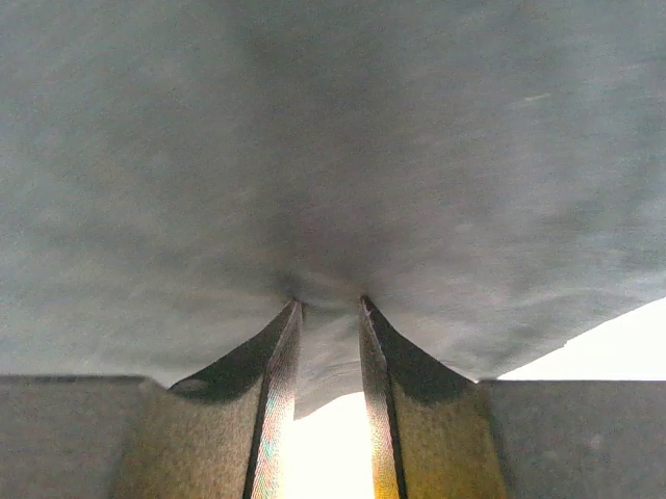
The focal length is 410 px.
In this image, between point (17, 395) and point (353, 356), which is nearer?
point (17, 395)

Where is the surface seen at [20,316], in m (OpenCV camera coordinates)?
(-0.116, 0.023, 0.149)

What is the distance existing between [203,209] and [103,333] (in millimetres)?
82

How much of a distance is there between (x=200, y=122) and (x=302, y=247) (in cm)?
5.0

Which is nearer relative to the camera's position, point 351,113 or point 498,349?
point 351,113

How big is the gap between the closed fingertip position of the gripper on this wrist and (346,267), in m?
0.02

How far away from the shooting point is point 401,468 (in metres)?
0.06

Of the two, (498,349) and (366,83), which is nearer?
(366,83)

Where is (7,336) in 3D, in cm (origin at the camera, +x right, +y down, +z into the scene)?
(-12.6, 3.2, 15.6)

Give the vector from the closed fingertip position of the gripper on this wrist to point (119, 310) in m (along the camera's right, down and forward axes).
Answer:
(-0.080, 0.002, 0.006)

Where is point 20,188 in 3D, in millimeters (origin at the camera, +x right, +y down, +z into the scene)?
(-86, -18, 111)

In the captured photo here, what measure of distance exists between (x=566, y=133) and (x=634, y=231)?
50 millimetres

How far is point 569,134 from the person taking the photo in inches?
4.20

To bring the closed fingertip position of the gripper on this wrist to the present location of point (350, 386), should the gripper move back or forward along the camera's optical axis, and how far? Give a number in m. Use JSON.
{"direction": "forward", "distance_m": 0.047}

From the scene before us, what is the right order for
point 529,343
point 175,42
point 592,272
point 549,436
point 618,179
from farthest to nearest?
point 529,343 → point 592,272 → point 618,179 → point 175,42 → point 549,436

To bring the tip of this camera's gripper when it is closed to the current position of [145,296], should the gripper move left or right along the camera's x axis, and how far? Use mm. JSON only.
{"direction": "left", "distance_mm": 68}

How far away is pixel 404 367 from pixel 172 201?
0.08m

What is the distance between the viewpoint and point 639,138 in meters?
0.11

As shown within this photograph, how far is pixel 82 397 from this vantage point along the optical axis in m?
0.03

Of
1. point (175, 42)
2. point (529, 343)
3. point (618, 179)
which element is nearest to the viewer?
point (175, 42)

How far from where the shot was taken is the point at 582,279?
0.486 ft

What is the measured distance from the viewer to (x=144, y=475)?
3.6cm

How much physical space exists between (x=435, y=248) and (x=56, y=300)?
0.445ft

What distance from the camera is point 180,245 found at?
0.436 ft

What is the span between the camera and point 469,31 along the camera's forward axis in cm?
8.7

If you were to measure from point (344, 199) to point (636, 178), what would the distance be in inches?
3.32

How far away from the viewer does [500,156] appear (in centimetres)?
11.1
